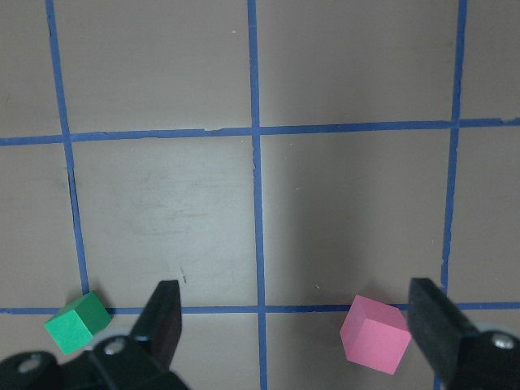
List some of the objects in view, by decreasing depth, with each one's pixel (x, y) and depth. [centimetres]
1. green cube: [72, 327], 47.0 cm
2. pink cube: [374, 335], 44.5 cm

